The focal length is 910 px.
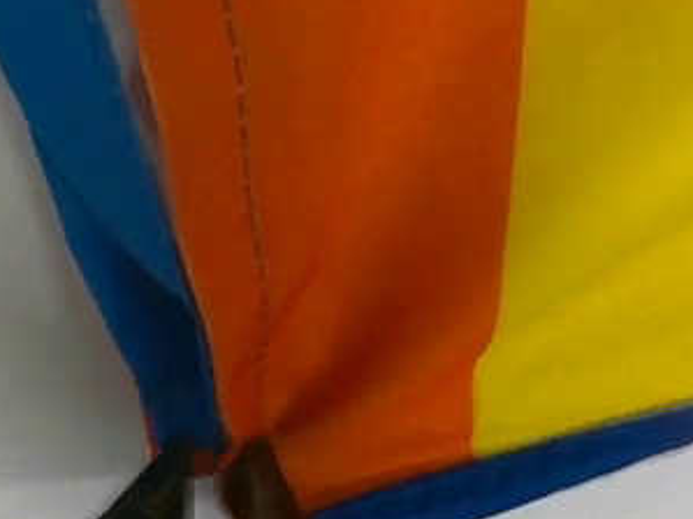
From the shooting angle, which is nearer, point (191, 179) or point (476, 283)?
point (191, 179)

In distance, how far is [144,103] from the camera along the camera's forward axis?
10.7 centimetres

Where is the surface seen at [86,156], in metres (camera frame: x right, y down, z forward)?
(-0.031, -0.012, 0.107)

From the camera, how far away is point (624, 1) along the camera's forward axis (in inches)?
4.80

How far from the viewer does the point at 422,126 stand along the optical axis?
0.122 metres

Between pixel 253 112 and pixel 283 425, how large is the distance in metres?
0.054

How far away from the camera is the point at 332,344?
13.7 cm

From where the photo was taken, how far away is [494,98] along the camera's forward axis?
12.4cm

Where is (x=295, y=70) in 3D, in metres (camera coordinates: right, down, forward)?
(-0.006, -0.022, 0.112)

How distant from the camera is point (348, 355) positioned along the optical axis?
140 millimetres

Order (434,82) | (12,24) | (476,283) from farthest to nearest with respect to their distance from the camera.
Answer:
(476,283) > (434,82) > (12,24)

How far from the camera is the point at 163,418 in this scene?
0.135m

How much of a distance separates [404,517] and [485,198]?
0.222ft

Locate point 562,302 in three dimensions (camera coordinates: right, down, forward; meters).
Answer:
(0.035, 0.007, 0.153)

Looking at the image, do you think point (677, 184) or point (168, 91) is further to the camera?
point (677, 184)

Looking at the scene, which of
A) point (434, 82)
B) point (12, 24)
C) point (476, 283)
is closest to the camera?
point (12, 24)

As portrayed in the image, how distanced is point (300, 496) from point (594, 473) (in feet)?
0.204

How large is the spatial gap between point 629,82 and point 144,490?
8.4cm

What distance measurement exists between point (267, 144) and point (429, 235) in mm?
30

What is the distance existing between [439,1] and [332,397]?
6.2cm

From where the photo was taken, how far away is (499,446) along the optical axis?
0.555 feet

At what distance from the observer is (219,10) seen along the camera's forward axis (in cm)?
10.4
